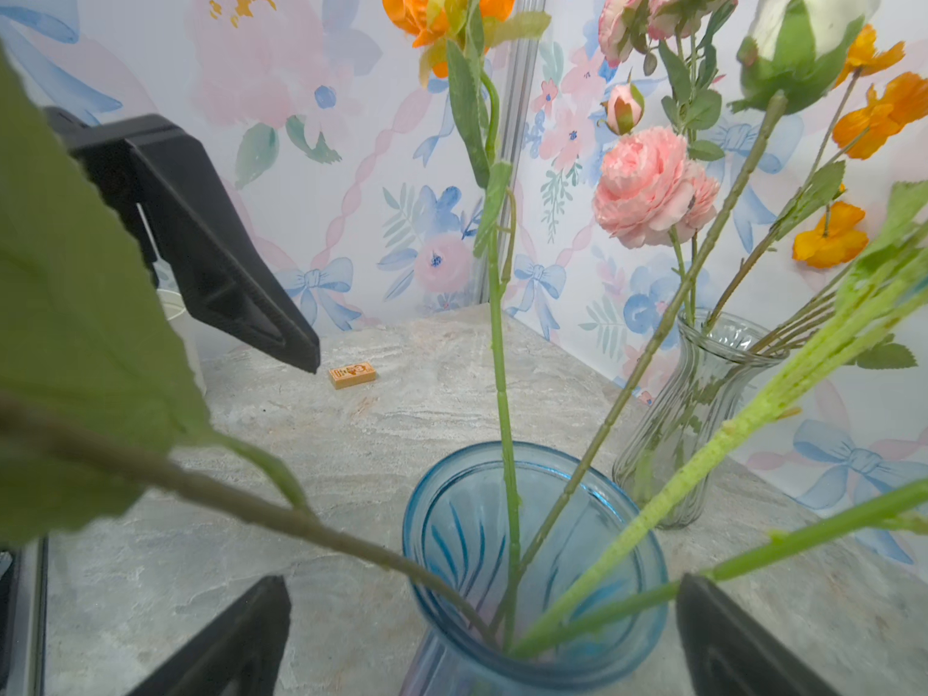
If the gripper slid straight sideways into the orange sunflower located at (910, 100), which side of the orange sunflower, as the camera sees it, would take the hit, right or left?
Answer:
left
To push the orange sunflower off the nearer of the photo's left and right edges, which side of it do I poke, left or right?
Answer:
left
